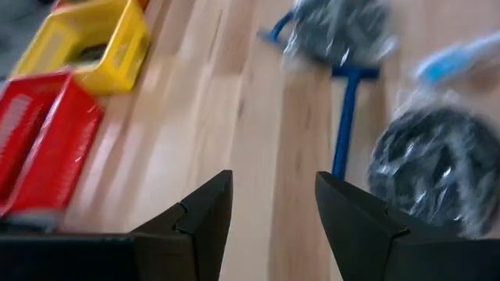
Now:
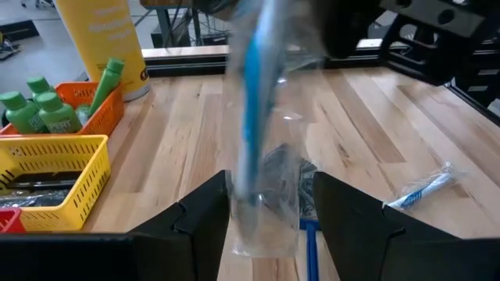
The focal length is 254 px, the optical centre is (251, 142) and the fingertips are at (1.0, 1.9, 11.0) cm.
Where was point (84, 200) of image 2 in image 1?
[127, 60]
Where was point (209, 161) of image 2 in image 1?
[246, 12]
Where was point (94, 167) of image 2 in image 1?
[128, 27]
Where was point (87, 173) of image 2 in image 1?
[121, 32]
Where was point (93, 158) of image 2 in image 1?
[122, 16]
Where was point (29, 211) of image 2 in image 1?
[80, 72]
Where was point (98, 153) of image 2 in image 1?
[126, 12]
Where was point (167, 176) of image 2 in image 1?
[203, 33]
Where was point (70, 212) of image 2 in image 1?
[114, 70]
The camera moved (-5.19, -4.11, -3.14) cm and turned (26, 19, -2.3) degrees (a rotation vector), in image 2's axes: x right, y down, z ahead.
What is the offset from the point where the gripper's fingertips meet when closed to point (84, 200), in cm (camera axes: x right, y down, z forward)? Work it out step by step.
Same point in image 1: (127, 60)
Lens distortion: small
Without the rotation = (127, 60) rotated by (-26, -19, 2.3) degrees = (10, 166)
Disparity in x = 10 − 84 = -74 px
Pixels from centre = 10 − 251 = -241 px
Depth = (focal length × move right − pixels from centre × move ahead) ÷ disparity = (254 × (-5.19) − (-241) × (-3.14)) ÷ (-74) = (-1318.26 − 756.74) ÷ (-74) = -2075 ÷ (-74) = 28.0 cm
Right of the camera ≈ -18.6 cm
Down from the camera ≈ 6.5 cm
From the fingertips = (right, down, depth) − fingertips = (-18.6, 6.5, 28.0) − (1.0, 1.9, 11.0) = (-19.6, 4.6, 17.0) cm
Between the fingers? no
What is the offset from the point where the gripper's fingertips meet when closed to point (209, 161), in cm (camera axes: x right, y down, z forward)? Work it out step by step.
Same point in image 1: (246, 12)
Lens distortion: small
Without the rotation = (246, 12) rotated by (-26, -19, 2.3) degrees = (165, 133)
Disparity in x = 165 − 209 = -44 px
Pixels from centre = 165 − 251 = -86 px
Depth = (focal length × move right − pixels from centre × move ahead) ÷ disparity = (254 × (-5.19) − (-86) × (-3.14)) ÷ (-44) = (-1318.26 − 270.04) ÷ (-44) = -1588.3 ÷ (-44) = 36.1 cm
Right of the camera = (x − centre x) × depth ÷ focal length = (209 − 251) × 36.1 ÷ 254 = -6.0 cm
Down from the camera = (y − centre y) × depth ÷ focal length = (161 − 142) × 36.1 ÷ 254 = 2.7 cm
From the fingertips = (right, down, depth) − fingertips = (-6.0, 2.7, 36.1) − (1.0, 1.9, 11.0) = (-7.0, 0.8, 25.1) cm
Between the fingers? no
